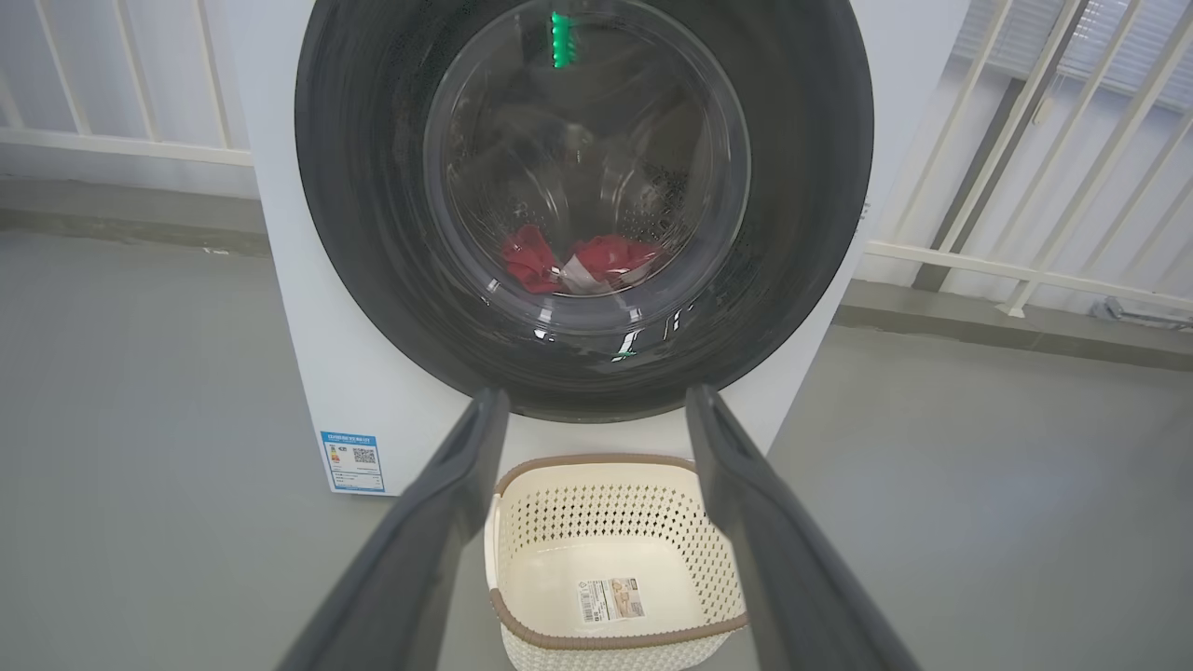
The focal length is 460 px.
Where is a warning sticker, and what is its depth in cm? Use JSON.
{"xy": [610, 597], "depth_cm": 55.7}
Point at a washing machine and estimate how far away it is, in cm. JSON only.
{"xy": [573, 178], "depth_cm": 49.4}
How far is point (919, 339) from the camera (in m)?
1.225
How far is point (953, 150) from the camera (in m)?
1.179
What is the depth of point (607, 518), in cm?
61.7
